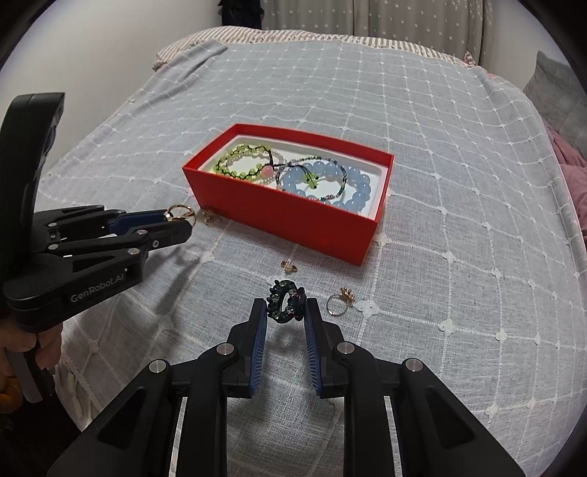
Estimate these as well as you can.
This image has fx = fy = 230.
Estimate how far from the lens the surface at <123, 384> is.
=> roughly 12.3 centimeters
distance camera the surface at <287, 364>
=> roughly 14.0 centimeters
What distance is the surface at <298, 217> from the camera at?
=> roughly 17.3 centimeters
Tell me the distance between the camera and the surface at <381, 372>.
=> roughly 6.7 centimeters
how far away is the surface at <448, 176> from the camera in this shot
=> roughly 25.6 centimeters
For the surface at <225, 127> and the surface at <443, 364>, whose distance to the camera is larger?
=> the surface at <225, 127>
